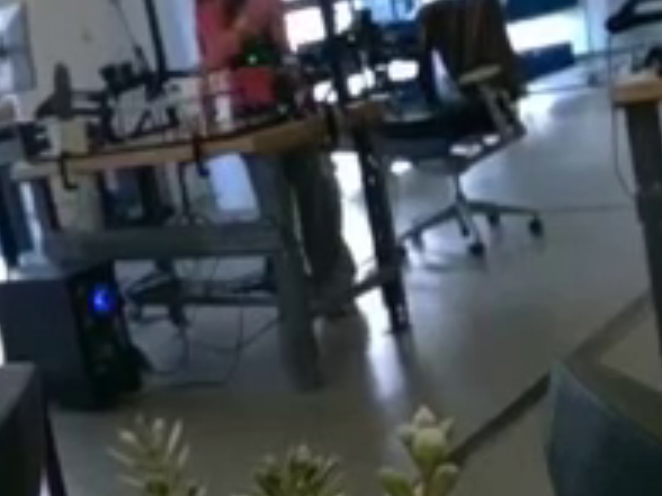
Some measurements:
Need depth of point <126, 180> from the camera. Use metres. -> Around 3.52 m.
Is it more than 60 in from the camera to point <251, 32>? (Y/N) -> Y
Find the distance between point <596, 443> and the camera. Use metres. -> It's about 0.10 m away.
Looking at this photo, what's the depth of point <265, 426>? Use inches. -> That's 121 in.
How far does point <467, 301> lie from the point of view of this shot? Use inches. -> Close to 152 in.
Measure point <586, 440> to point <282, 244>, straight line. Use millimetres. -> Estimated: 3286 mm.
